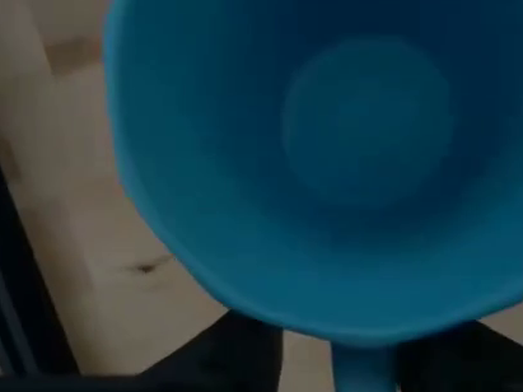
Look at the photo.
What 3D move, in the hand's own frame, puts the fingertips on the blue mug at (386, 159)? Right 2 cm; up 3 cm; forward 3 cm
